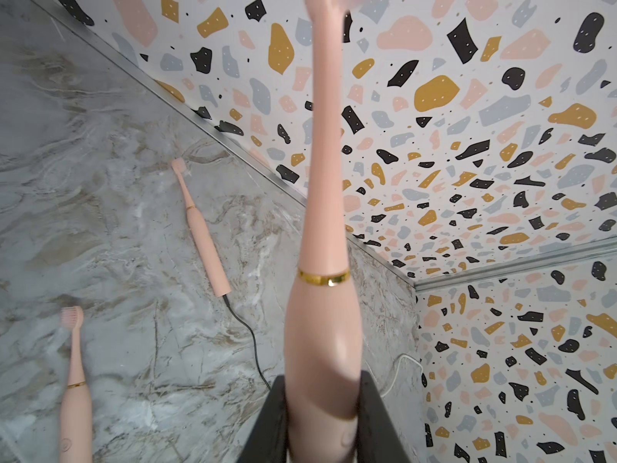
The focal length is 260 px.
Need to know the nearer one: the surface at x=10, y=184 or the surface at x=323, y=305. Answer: The surface at x=323, y=305.
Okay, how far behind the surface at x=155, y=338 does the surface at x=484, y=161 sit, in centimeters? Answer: About 17.7 centimeters.
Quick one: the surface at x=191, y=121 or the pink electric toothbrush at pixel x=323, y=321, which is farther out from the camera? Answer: The surface at x=191, y=121.
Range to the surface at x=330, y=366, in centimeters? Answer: About 6.6 centimeters.
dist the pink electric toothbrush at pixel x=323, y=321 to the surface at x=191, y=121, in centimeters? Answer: About 51.7 centimeters.
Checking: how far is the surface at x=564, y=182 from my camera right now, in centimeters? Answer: About 53.0 centimeters.
